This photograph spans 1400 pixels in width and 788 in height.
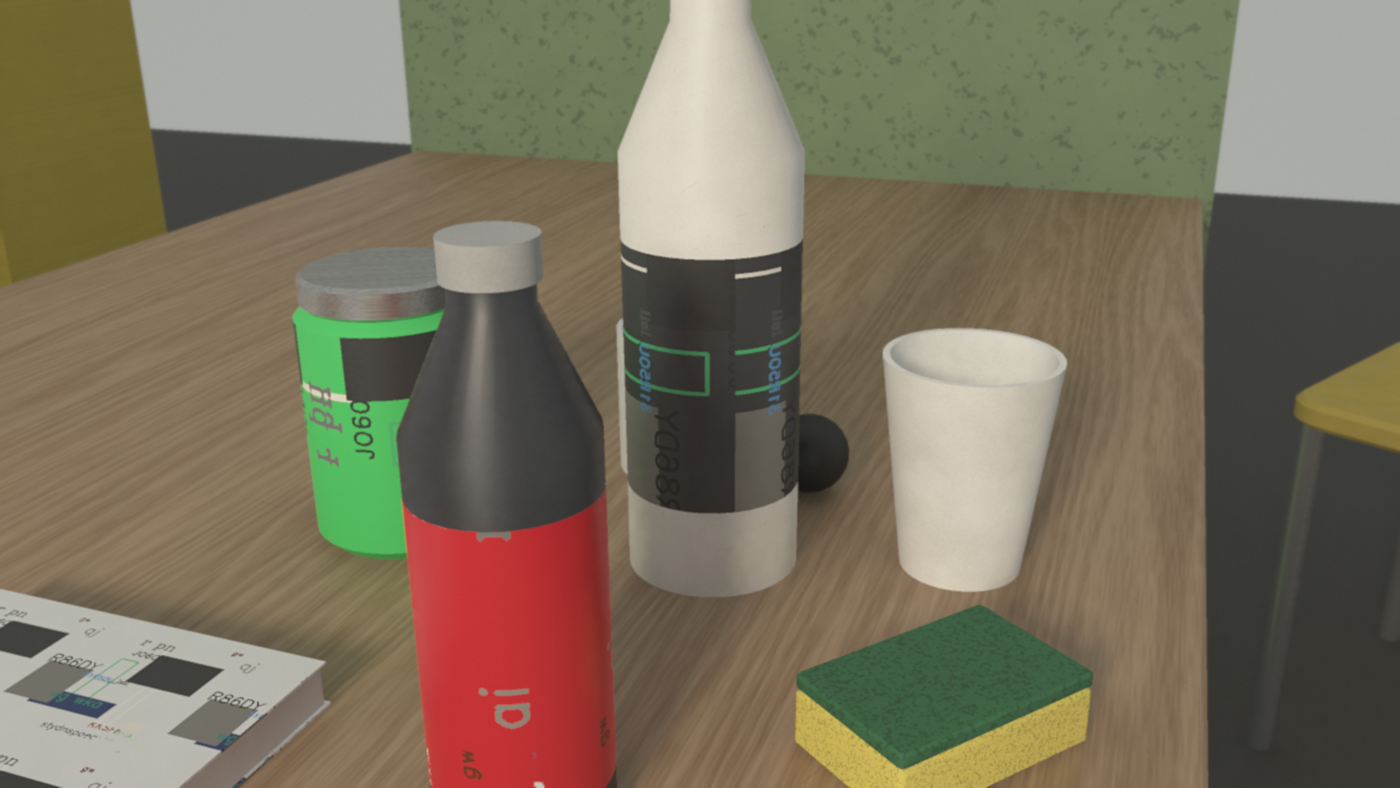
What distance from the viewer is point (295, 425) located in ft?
2.454

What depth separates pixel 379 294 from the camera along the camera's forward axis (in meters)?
0.548

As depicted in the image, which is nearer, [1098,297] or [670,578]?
[670,578]

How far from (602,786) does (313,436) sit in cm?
24.4

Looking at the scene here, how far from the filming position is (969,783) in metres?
0.431

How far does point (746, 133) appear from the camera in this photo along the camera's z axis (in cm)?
49.7

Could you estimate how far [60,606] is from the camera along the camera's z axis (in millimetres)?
520

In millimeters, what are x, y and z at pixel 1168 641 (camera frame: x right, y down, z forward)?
(189, 100, 524)

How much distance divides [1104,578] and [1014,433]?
94mm

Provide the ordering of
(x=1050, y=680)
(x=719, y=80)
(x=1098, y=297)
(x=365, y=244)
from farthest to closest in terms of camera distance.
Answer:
(x=365, y=244)
(x=1098, y=297)
(x=719, y=80)
(x=1050, y=680)

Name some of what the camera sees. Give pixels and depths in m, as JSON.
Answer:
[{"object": "cup", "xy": [968, 450], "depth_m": 0.531}, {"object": "bottle", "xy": [507, 531], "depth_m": 0.365}]

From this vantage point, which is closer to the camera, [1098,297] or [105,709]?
[105,709]

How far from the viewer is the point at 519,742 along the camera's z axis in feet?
1.279

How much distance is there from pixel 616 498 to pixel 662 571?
9.6 cm

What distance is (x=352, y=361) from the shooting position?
55.5cm

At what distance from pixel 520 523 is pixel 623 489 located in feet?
0.981

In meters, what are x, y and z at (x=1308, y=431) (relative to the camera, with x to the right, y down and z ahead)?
(0.683, 0.042, 1.458)

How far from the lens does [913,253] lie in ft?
3.605
